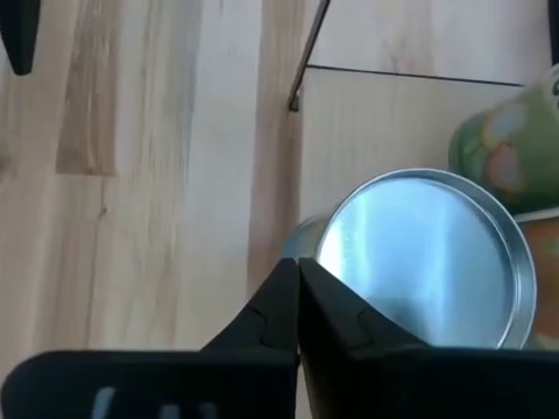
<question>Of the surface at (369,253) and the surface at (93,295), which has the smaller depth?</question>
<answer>the surface at (369,253)</answer>
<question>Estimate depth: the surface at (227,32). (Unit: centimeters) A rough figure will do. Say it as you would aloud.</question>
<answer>twenty-seven centimetres</answer>
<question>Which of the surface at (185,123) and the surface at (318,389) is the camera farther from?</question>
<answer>the surface at (185,123)</answer>
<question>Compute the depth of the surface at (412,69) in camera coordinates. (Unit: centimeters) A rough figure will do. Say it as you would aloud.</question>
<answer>twenty-eight centimetres</answer>
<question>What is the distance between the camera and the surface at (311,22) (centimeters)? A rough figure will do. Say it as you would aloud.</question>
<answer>twenty-eight centimetres</answer>
